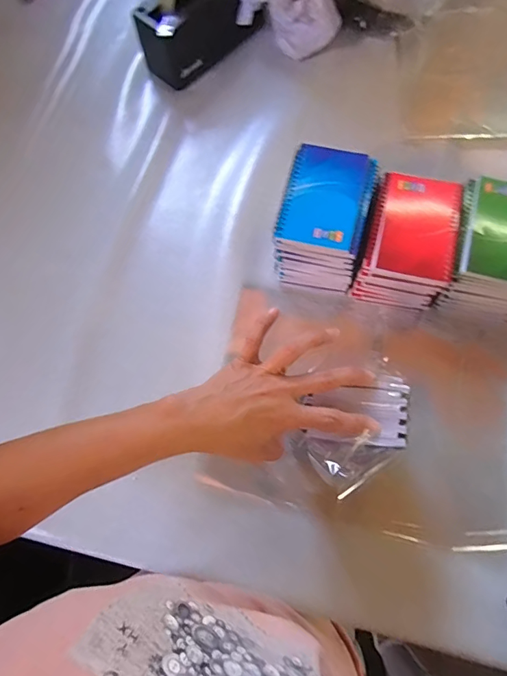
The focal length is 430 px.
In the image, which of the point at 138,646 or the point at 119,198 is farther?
the point at 119,198

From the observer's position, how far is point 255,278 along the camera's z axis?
22.36 inches

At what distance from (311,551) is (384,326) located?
275 mm

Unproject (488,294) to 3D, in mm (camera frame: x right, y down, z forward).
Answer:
(260, -48, 471)

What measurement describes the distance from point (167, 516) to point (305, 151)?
44.3cm

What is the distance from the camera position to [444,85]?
64.6cm

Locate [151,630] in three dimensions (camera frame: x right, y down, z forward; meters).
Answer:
(-0.055, 0.159, 0.231)

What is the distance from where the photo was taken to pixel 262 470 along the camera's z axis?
0.488 meters

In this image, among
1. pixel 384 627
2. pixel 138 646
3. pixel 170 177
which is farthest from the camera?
pixel 170 177

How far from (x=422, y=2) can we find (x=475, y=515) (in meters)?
0.694

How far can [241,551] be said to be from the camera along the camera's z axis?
477mm

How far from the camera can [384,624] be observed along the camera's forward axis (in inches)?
17.18

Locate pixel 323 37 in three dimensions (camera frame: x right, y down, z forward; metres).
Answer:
(0.103, -0.444, 0.629)

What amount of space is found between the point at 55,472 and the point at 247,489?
238mm

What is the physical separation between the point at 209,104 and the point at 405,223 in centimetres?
37.4

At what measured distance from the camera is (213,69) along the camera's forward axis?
65.3cm

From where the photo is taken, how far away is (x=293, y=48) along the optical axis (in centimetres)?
63.7

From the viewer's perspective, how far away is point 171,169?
1.923ft

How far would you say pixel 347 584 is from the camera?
45.5cm

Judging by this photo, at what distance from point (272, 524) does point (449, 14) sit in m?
0.803

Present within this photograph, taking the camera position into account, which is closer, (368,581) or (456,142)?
(368,581)

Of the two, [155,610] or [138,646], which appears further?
[155,610]

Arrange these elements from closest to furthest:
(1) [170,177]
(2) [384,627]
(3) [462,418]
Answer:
(2) [384,627], (3) [462,418], (1) [170,177]
